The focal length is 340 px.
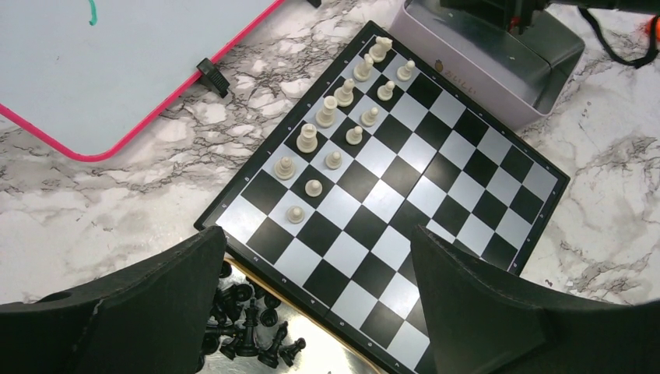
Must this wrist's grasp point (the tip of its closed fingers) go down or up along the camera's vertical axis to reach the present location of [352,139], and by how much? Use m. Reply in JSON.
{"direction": "up", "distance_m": 0.069}

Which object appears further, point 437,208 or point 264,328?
point 437,208

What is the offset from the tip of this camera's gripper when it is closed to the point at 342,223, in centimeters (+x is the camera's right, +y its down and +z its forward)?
(1.6, 1.2, 16.9)

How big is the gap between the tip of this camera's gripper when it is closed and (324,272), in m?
0.168

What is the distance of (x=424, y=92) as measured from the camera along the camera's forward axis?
0.359 m

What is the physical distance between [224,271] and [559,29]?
43.6 cm

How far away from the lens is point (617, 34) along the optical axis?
44.5 cm

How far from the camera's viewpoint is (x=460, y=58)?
0.339 meters

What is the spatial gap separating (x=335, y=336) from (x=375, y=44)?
0.966 ft

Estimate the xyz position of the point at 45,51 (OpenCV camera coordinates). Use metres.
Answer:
(-0.202, -0.098, 0.234)

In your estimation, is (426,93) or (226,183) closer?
(226,183)

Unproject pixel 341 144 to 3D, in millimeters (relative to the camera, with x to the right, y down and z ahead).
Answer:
(8, -46, 332)

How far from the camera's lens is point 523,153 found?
367 millimetres

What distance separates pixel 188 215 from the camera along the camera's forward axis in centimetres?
31.2

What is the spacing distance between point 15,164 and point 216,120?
17.5 centimetres

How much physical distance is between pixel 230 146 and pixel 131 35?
119 millimetres

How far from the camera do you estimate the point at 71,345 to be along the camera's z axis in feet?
0.199

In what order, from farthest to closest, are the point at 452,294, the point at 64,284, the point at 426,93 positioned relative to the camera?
1. the point at 426,93
2. the point at 64,284
3. the point at 452,294

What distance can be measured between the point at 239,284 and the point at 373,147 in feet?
0.593

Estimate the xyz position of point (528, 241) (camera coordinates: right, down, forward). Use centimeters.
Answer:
(20.4, 5.2, 34.9)

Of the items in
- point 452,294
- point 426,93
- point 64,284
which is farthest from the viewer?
point 426,93

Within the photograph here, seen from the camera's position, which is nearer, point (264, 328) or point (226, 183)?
point (264, 328)

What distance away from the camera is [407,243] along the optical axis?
326mm

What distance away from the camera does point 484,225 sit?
34.3 centimetres

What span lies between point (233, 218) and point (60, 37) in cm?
18.2

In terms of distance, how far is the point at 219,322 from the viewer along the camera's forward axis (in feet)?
0.951

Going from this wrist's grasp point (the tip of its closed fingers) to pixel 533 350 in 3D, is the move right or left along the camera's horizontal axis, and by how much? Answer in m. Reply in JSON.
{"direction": "right", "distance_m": 0.043}
